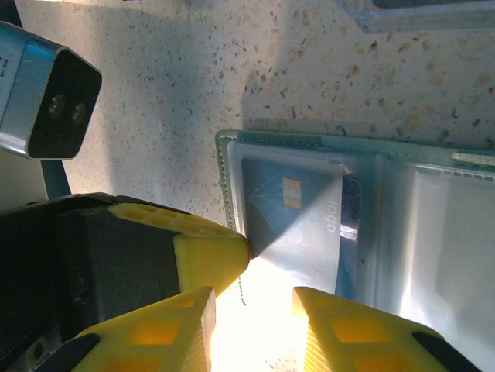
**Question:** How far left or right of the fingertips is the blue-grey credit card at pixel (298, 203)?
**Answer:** right 0.017 meters

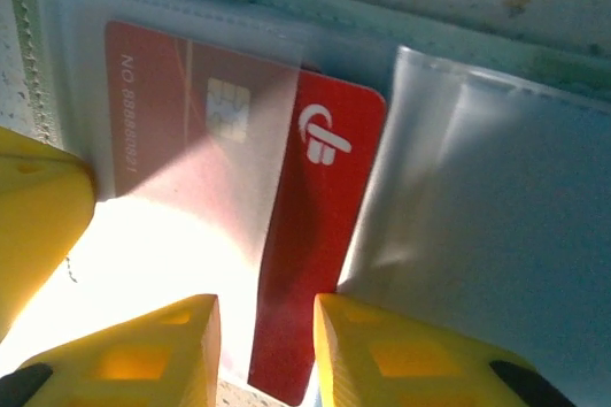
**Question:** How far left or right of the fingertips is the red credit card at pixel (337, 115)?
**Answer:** right 0.011 meters

